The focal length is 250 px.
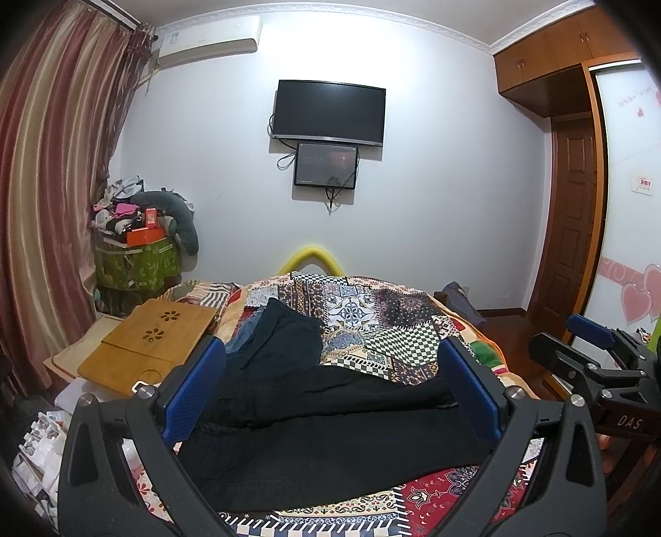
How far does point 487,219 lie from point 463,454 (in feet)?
6.525

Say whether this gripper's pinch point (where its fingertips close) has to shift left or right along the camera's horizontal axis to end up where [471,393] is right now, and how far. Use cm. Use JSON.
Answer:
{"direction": "right", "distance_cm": 5.2}

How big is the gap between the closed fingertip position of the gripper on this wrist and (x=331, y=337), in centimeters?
65.2

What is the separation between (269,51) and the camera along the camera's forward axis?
4.275ft

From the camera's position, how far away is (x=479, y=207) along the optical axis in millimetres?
1760

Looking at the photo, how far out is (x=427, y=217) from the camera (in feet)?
5.759

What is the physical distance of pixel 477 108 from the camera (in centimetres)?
150.7

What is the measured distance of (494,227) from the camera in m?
1.819

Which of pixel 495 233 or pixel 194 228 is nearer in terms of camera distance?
pixel 194 228

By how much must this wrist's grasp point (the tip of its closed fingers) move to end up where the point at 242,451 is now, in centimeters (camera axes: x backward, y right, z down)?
(-15.8, -13.3, 24.2)

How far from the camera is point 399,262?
6.063ft

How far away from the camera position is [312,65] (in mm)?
1365

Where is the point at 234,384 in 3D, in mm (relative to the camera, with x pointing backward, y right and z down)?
(-485, -211, 259)

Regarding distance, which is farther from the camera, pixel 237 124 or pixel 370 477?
pixel 237 124

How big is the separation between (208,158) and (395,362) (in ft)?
5.536

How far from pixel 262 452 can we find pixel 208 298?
0.871 metres

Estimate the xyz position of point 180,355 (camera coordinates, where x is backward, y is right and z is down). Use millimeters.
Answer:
(-607, -433, 255)

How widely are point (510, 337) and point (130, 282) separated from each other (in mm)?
2923

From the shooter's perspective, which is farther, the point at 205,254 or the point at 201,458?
the point at 205,254

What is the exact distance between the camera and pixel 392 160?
1.615 m

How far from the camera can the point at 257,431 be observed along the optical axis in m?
0.343

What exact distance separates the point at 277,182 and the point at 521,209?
6.839 feet

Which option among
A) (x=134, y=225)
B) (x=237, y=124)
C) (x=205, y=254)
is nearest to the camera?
(x=134, y=225)

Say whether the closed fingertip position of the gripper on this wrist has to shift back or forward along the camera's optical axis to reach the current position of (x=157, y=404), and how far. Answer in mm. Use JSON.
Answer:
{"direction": "back", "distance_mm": 71}

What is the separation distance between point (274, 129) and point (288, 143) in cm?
13.8

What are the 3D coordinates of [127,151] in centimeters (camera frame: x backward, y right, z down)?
(-138.9, -163.9, -92.5)

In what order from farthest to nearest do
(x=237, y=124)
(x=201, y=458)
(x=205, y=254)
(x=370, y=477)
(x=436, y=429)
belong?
(x=205, y=254), (x=237, y=124), (x=436, y=429), (x=201, y=458), (x=370, y=477)
